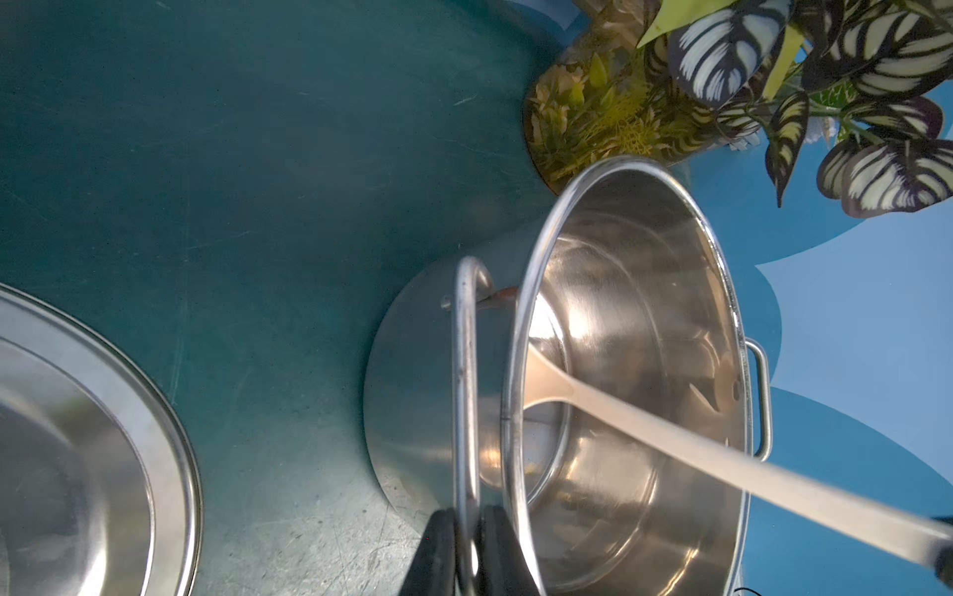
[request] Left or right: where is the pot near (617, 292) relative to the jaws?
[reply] right
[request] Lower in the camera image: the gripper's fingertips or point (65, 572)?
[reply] point (65, 572)
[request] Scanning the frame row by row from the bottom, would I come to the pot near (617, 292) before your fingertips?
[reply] no
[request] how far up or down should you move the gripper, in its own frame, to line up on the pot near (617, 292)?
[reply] down by 32 millimeters
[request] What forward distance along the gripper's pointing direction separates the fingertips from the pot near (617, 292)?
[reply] approx. 211 millimeters
